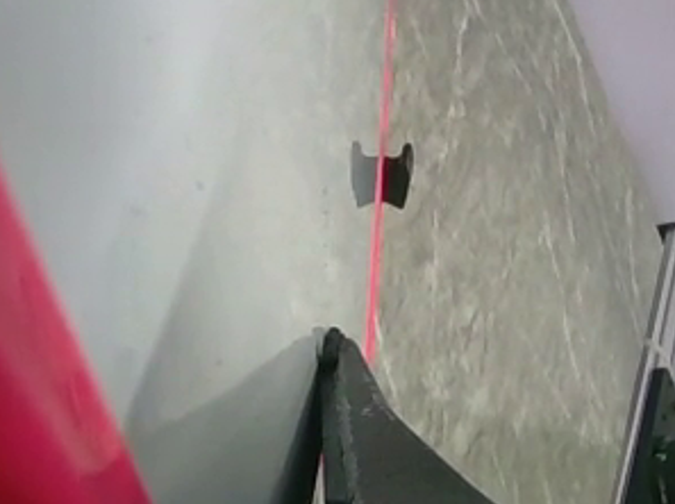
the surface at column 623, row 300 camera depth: 70.5 cm.
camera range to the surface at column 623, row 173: 76.4 cm.
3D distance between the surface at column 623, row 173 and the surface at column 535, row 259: 23.4 cm.
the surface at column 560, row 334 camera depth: 58.8 cm.
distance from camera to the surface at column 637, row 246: 75.9 cm.
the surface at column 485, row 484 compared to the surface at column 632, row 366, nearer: The surface at column 485, row 484.
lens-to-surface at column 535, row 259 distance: 57.5 cm.
